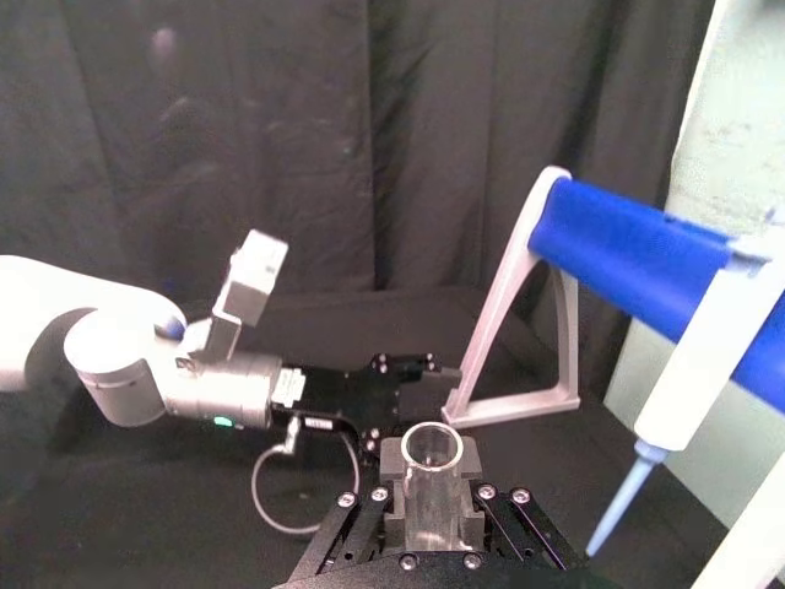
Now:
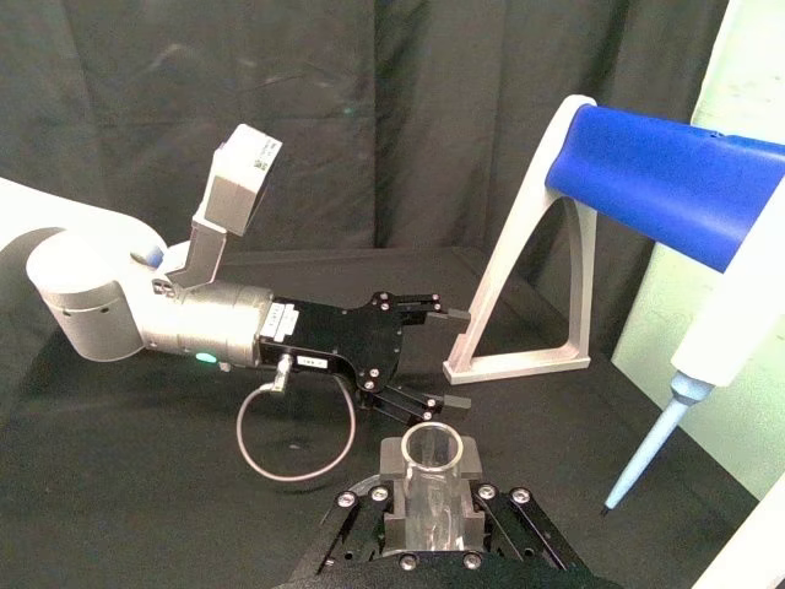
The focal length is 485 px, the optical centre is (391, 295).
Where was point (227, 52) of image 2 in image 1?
[234, 118]
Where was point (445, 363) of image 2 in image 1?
[443, 409]
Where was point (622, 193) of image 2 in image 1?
[593, 264]
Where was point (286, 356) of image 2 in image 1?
[295, 419]
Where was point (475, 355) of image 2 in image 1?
[471, 399]
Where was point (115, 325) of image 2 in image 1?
[142, 395]
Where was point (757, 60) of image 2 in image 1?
[727, 111]
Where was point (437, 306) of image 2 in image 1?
[431, 365]
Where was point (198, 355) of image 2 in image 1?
[215, 419]
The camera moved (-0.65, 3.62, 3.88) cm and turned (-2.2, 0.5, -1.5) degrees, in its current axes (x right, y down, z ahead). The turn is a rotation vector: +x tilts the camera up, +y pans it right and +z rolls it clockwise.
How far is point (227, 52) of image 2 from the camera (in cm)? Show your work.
Match in image 1: (234, 118)
Lens distortion: small
Without the rotation = (234, 118) rotated by (2.2, -0.5, 1.5) degrees = (232, 92)
Parallax in y = 92 − 52 = 40 px
Pixels from centre = 92 − 295 = -203 px
Depth = (focal length × move down − pixels from centre × move ahead) / parallax = (485 × 3.62 − (-203) × 3.88) / 40 = (1755.7 − (-787.64)) / 40 = 2543.34 / 40 = 63.6 cm
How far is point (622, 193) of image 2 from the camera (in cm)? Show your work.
Match in image 1: (593, 264)
Lens distortion: small
Without the rotation = (593, 264) rotated by (2.2, -0.5, 1.5) degrees = (590, 251)
Parallax in y = 251 − 193 = 58 px
Pixels from centre = 251 − 295 = -44 px
Depth = (focal length × move down − pixels from centre × move ahead) / parallax = (485 × 3.62 − (-44) × 3.88) / 58 = (1755.7 − (-170.72)) / 58 = 1926.42 / 58 = 33.2 cm
